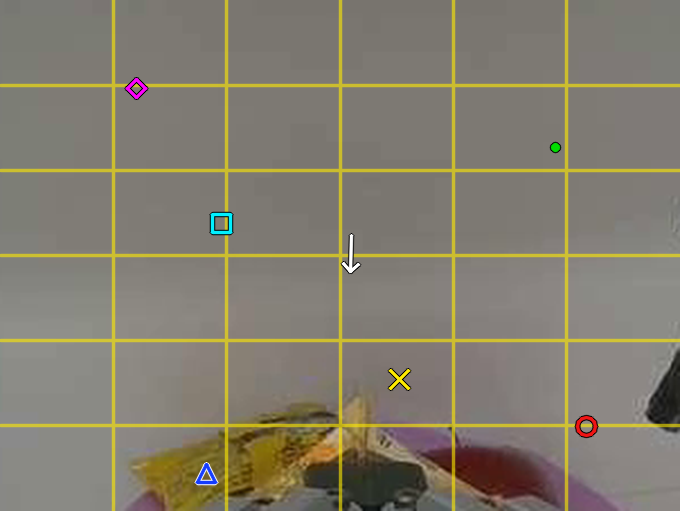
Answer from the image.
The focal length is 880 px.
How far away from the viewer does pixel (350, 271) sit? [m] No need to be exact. around 0.42 m
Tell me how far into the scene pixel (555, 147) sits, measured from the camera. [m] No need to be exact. around 0.42 m
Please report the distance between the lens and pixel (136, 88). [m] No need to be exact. around 0.39 m
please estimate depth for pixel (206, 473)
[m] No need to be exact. around 0.35 m
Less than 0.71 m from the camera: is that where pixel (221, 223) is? yep
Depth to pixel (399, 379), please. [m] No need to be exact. around 0.44 m
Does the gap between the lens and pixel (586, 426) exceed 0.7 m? nope
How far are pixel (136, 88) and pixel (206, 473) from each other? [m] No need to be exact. around 0.17 m
